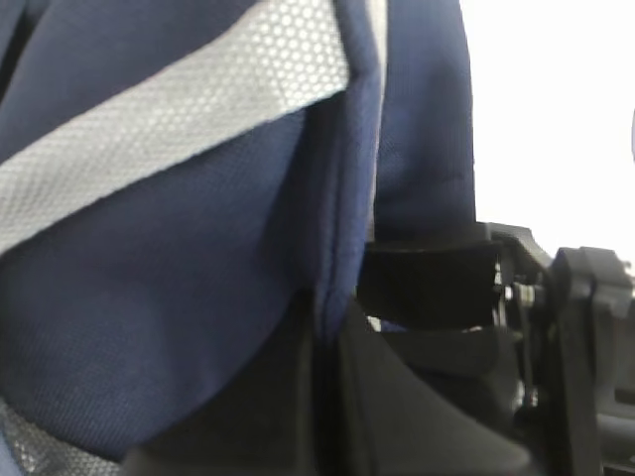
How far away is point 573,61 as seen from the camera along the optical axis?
48.8 centimetres

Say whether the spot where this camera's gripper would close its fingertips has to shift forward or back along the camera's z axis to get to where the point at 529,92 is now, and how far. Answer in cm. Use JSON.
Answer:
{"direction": "forward", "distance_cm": 33.6}

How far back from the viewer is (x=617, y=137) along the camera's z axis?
1.732 feet

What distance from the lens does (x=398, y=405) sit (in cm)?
7.1

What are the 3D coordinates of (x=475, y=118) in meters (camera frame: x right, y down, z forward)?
(0.137, -0.089, 0.424)

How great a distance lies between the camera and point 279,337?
0.305 ft

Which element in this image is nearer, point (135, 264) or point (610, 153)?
point (135, 264)

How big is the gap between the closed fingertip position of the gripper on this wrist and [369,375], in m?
0.041

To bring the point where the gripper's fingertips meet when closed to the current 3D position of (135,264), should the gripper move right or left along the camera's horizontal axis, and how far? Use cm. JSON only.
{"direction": "left", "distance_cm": 4.5}

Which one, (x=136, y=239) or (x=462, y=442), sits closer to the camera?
(x=462, y=442)

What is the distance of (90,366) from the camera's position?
12.0 centimetres

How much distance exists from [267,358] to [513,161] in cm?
41.7

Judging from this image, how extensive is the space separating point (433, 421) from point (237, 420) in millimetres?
26

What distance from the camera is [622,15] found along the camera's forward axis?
0.528 m

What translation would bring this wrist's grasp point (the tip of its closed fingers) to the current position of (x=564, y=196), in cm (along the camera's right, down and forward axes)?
(24.1, -5.6, 36.5)

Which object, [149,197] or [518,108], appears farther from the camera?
[518,108]

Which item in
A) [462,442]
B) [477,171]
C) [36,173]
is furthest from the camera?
[477,171]

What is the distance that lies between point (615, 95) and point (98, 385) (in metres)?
0.575

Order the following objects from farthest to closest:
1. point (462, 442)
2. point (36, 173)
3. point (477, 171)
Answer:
1. point (477, 171)
2. point (36, 173)
3. point (462, 442)

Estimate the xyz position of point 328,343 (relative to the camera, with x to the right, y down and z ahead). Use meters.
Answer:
(0.002, 0.025, 0.101)

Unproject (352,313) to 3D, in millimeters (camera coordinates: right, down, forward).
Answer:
(8, 20, 105)

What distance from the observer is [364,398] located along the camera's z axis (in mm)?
73

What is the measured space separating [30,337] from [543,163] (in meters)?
0.460

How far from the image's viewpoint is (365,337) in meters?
0.094

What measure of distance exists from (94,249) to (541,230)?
1.457 feet

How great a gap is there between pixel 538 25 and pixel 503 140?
0.119 meters

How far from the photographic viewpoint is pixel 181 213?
110 mm
